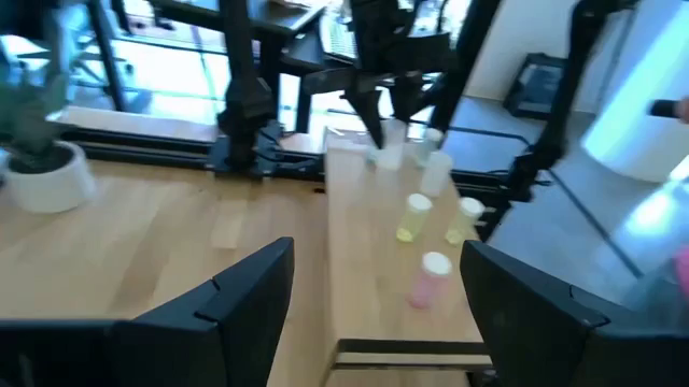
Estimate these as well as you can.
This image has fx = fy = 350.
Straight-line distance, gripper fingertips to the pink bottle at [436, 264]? 0.232 metres
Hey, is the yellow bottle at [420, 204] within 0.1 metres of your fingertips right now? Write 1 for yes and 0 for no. 0
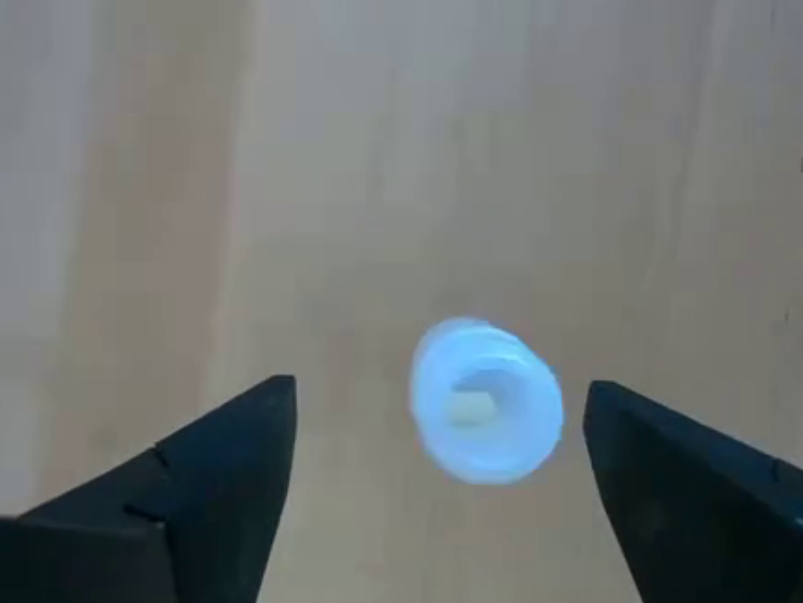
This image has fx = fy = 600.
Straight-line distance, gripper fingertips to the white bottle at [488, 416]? 0.020 metres
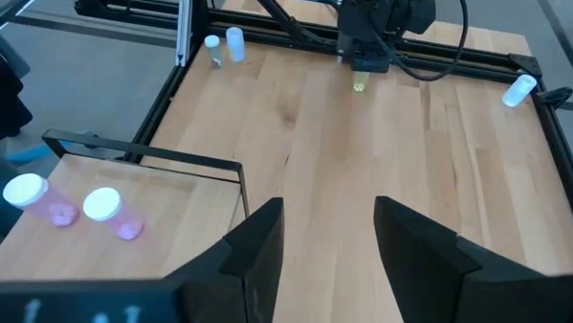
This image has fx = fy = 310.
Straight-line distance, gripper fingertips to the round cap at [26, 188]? 0.275 metres
